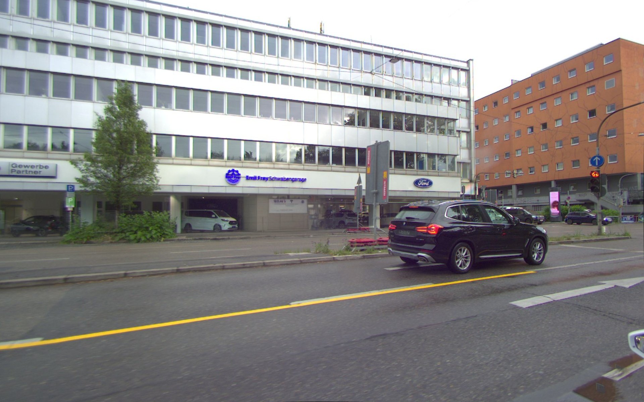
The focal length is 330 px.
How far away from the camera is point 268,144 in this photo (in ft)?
93.5

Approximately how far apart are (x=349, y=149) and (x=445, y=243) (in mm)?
26278

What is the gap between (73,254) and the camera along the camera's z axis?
11177mm

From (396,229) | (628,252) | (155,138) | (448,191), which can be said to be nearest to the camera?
(396,229)

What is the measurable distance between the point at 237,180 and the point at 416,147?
17.0 m

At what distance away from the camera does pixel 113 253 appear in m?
11.2

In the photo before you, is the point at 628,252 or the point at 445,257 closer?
the point at 445,257

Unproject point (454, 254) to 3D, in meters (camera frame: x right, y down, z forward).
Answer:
(2.92, 1.09, 7.41)

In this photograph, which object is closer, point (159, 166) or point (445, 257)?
point (445, 257)

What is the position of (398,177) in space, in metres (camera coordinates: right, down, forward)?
(6.88, -2.37, 30.75)

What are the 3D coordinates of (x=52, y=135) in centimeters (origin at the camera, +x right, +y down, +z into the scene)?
(-2173, -521, 2641)

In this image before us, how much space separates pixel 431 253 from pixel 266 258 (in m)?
4.07

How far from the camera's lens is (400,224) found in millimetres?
7696

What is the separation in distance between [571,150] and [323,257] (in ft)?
222

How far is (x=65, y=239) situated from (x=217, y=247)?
506 inches

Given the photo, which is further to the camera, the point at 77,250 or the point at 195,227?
the point at 195,227

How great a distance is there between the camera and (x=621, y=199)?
52240 mm

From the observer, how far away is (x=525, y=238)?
8573 millimetres

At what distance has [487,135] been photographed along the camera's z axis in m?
76.5

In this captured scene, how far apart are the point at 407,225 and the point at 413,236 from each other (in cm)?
32

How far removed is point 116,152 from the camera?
19.3 meters

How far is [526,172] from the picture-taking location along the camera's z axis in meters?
67.5

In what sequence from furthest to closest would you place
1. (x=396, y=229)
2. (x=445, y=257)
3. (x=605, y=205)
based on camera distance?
(x=605, y=205)
(x=396, y=229)
(x=445, y=257)
